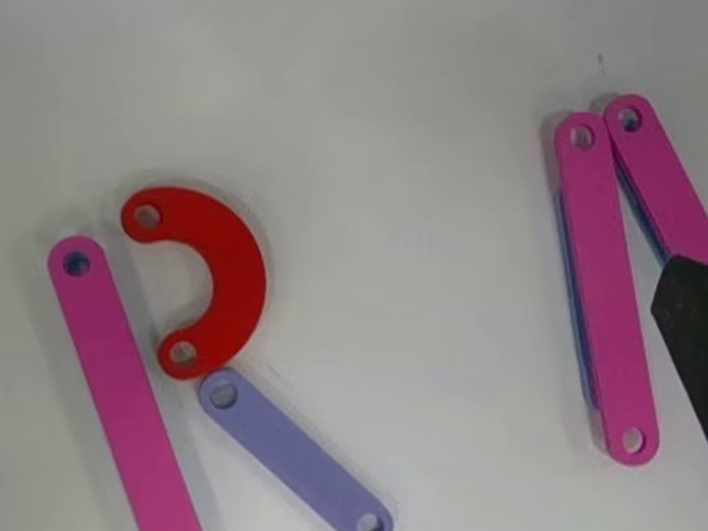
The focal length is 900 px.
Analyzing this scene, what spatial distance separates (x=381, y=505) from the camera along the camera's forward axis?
0.323 m

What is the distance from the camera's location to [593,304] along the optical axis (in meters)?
0.340

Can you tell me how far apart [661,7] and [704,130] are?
5.0 centimetres

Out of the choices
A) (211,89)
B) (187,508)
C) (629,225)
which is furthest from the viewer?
(629,225)

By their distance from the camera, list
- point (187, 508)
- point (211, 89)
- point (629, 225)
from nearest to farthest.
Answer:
point (187, 508), point (211, 89), point (629, 225)

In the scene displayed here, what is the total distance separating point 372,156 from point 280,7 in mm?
64

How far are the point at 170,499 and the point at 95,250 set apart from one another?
90 mm

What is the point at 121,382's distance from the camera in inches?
11.82

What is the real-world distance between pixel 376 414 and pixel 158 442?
0.081m

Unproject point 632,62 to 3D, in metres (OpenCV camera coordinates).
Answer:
(0.104, -0.077, 0.363)

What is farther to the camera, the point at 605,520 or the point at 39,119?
the point at 605,520

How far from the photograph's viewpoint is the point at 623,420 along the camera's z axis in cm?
34.0

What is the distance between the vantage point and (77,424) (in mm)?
306

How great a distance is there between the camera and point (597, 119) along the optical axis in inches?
13.62

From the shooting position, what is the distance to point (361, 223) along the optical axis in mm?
335

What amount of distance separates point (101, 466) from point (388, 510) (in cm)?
10.4

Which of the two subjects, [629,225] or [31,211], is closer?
[31,211]

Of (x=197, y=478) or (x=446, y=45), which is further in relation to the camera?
(x=446, y=45)

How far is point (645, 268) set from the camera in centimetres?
35.6

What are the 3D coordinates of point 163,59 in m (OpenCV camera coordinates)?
(-0.070, -0.075, 0.325)

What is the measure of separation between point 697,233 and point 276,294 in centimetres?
15.7

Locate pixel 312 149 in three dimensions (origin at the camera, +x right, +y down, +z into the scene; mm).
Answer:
(-16, -42, 333)

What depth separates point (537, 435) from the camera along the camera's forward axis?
342mm
